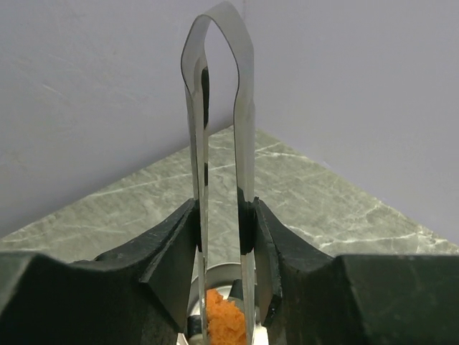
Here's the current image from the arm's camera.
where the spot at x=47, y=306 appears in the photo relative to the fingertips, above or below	below
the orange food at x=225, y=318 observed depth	9.2 in
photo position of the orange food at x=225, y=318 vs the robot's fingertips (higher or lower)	lower
